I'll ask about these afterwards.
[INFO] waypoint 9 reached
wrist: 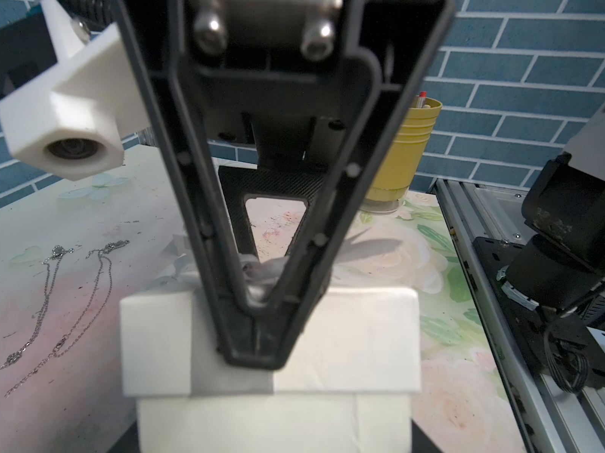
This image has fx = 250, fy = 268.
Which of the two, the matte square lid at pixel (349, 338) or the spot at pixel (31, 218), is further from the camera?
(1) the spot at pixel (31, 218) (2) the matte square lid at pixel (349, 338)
(1) the spot at pixel (31, 218)
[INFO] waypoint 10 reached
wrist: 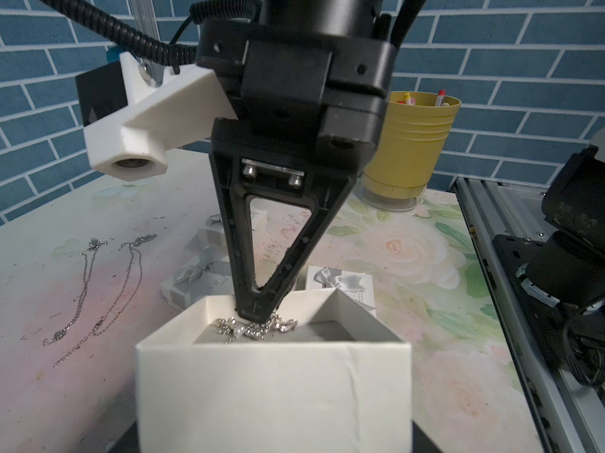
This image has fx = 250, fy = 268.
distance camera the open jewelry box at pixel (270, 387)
2in
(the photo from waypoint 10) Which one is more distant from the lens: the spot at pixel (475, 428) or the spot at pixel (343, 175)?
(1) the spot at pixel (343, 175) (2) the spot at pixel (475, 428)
(2) the spot at pixel (475, 428)
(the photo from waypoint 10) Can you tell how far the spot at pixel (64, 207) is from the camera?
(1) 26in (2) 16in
(2) 16in
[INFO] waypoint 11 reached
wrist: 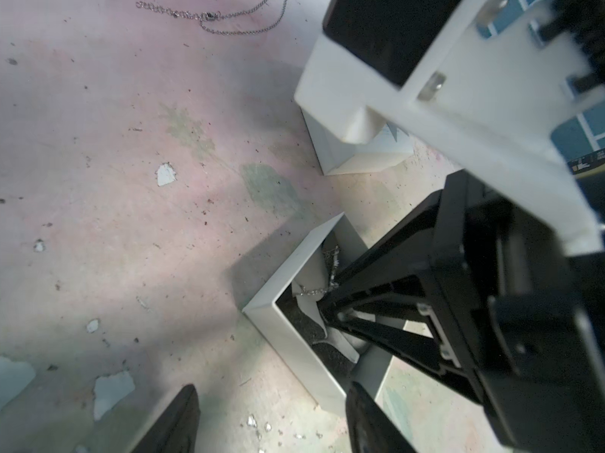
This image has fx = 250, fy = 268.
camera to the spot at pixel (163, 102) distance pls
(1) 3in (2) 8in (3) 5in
(3) 5in
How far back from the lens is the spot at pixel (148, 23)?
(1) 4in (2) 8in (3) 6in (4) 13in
(3) 6in
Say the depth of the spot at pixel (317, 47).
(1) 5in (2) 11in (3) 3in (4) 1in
(3) 3in
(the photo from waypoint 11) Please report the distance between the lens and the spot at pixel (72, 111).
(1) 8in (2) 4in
(2) 4in
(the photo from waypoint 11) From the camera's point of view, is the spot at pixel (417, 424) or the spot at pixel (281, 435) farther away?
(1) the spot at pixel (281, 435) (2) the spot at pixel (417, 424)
(2) the spot at pixel (417, 424)
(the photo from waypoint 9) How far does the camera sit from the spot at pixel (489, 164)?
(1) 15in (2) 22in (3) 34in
(2) 22in
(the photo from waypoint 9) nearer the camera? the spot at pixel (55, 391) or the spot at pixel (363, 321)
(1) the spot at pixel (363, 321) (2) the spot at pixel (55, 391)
(1) the spot at pixel (363, 321)
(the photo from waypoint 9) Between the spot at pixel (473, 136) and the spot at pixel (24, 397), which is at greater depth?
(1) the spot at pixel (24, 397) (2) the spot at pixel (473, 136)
(2) the spot at pixel (473, 136)
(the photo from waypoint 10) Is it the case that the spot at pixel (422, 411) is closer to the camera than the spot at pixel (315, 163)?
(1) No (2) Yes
(1) No
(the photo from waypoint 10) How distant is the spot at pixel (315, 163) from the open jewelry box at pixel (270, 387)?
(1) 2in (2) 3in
(2) 3in
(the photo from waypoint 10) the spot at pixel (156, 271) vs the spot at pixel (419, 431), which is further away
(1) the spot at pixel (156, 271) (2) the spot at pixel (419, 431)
(1) the spot at pixel (156, 271)
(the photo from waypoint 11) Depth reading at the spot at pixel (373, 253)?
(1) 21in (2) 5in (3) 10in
(2) 5in
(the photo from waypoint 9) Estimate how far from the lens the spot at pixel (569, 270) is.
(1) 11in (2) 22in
(1) 11in
